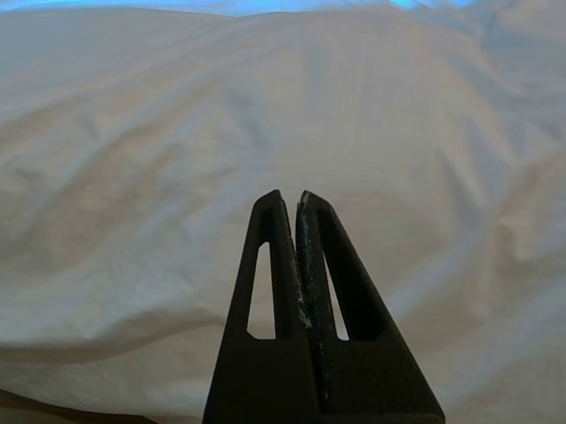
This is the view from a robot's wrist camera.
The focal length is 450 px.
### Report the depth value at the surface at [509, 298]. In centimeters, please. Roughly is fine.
36 centimeters

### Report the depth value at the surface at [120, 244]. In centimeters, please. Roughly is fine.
37 centimeters

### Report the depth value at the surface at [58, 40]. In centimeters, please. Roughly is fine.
48 centimeters

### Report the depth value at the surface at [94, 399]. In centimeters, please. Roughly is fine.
41 centimeters

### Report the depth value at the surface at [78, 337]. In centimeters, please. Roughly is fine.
38 centimeters

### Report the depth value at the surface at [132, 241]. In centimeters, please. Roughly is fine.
37 centimeters

